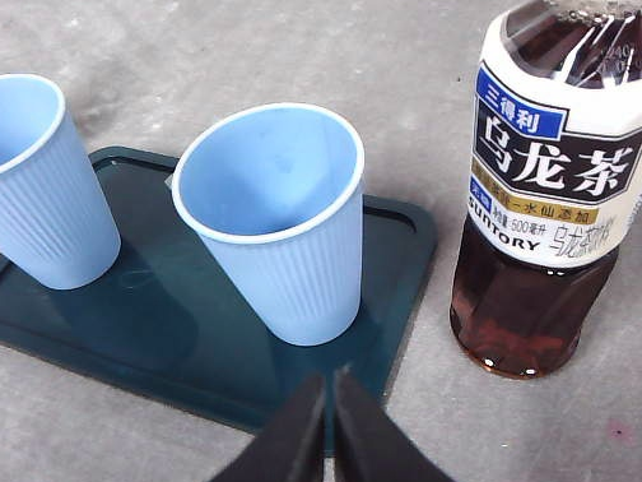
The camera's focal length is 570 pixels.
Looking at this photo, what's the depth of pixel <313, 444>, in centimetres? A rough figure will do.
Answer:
9 cm
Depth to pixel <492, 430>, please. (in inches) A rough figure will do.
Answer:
11 in
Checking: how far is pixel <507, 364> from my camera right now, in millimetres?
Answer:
273 mm
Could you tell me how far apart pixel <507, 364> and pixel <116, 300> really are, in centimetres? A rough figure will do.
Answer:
22 cm
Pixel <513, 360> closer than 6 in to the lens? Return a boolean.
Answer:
false
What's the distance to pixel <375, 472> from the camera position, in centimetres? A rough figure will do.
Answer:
8 cm
